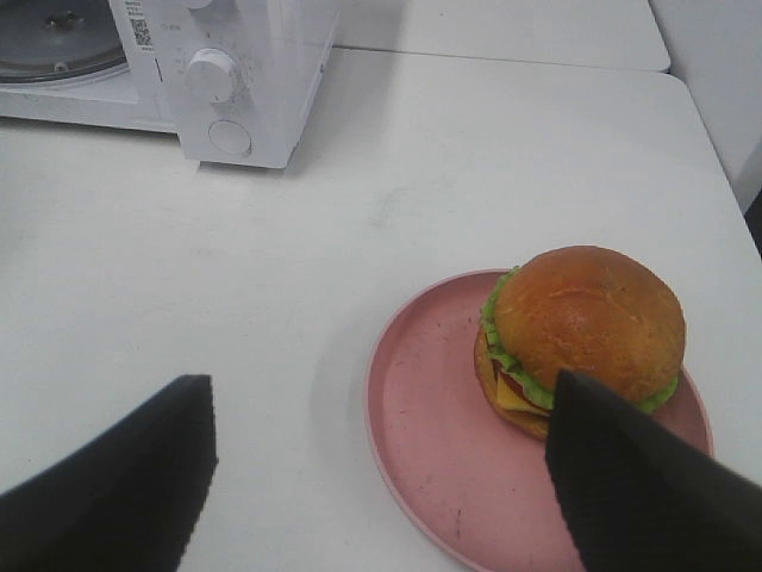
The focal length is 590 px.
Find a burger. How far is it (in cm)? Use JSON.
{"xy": [585, 328], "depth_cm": 31.6}
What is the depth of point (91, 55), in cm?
56.6
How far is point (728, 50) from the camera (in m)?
0.59
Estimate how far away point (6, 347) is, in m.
0.42
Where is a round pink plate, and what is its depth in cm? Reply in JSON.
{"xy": [441, 417], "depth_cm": 38.4}
